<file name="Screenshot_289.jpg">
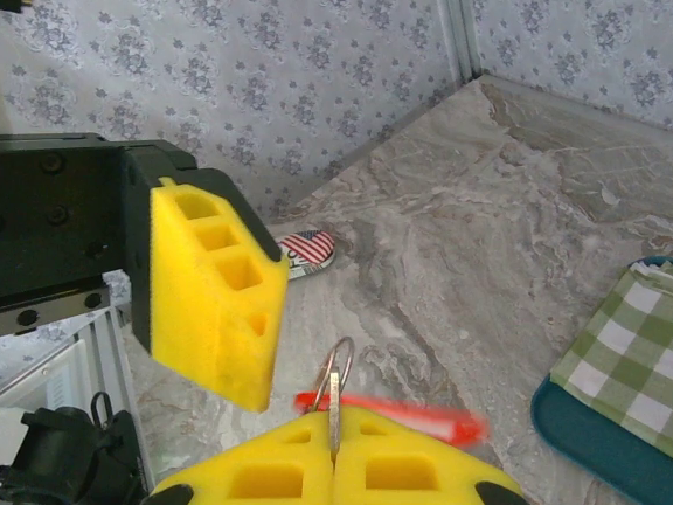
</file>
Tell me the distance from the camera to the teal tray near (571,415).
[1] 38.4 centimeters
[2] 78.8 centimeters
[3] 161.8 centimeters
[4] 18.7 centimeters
[1]
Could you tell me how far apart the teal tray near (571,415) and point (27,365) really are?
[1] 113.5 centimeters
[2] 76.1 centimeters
[2]
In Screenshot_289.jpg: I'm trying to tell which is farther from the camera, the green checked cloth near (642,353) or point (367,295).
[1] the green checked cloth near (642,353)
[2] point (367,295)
[2]
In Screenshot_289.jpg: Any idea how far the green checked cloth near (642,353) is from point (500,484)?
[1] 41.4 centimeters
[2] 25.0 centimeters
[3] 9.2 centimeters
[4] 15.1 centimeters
[1]
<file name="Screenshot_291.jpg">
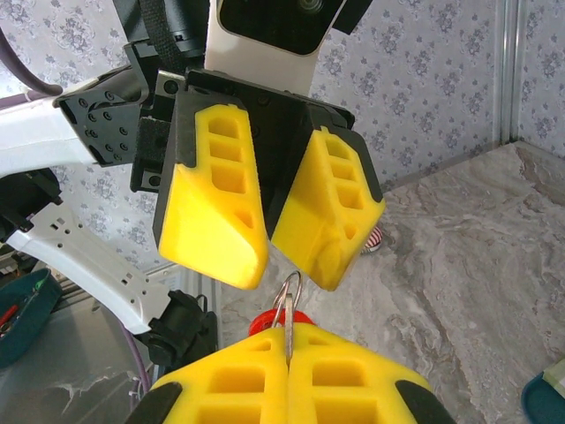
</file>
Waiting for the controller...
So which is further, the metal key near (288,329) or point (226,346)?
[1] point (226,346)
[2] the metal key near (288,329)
[1]
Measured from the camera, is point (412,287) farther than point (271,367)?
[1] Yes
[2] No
[1]
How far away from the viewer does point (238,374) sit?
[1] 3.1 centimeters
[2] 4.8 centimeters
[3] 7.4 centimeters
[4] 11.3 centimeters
[3]
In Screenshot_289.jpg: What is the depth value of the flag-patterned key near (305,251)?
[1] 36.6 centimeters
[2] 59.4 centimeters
[2]
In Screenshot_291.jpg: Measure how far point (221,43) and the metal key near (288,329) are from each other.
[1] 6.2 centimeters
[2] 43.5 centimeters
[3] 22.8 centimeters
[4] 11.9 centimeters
[4]
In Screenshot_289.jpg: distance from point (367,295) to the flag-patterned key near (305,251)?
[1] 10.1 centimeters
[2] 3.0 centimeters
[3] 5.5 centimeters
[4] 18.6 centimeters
[1]
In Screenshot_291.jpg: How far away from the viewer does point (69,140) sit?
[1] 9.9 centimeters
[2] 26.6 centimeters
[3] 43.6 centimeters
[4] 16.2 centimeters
[2]
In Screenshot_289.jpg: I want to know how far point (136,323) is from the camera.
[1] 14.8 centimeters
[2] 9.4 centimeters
[1]
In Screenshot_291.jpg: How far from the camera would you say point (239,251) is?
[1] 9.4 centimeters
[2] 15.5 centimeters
[1]
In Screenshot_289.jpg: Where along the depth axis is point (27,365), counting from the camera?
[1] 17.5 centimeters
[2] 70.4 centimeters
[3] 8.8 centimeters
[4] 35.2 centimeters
[2]
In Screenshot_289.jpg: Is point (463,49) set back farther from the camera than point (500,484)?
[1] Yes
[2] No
[1]
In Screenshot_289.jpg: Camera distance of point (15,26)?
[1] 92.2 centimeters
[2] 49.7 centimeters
[2]
